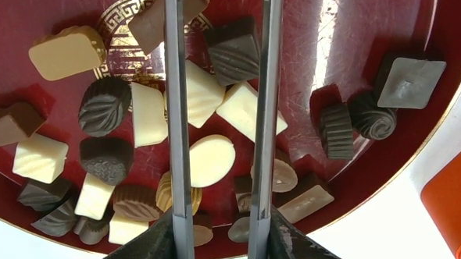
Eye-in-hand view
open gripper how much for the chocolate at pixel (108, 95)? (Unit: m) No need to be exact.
0.02
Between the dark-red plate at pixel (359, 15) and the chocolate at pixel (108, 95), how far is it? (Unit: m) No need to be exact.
0.13
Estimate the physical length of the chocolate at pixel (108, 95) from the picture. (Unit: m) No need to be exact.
0.03
